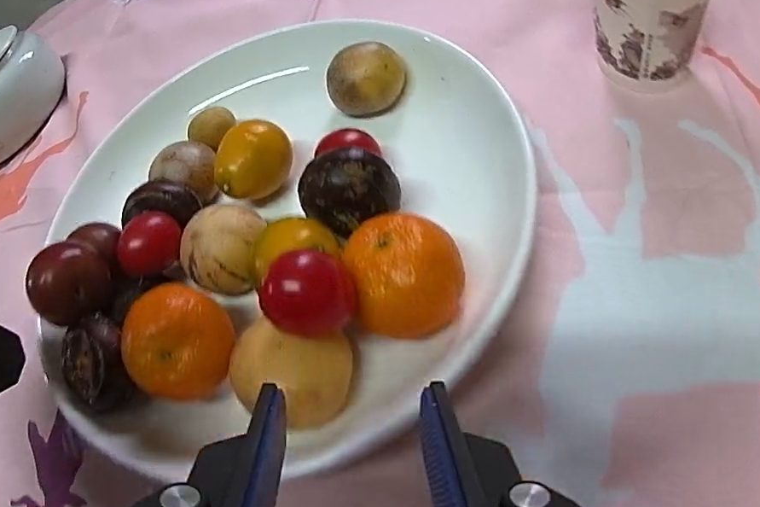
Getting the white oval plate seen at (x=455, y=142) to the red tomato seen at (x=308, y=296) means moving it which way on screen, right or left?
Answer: left
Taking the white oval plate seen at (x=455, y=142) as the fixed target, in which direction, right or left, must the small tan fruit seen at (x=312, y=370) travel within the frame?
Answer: right
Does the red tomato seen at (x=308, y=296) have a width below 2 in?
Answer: yes
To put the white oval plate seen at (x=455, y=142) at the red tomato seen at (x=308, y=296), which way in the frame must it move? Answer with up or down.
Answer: down
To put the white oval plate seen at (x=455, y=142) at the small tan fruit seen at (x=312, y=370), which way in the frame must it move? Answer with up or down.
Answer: down
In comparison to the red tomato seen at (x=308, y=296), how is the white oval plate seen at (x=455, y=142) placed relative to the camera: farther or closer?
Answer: farther
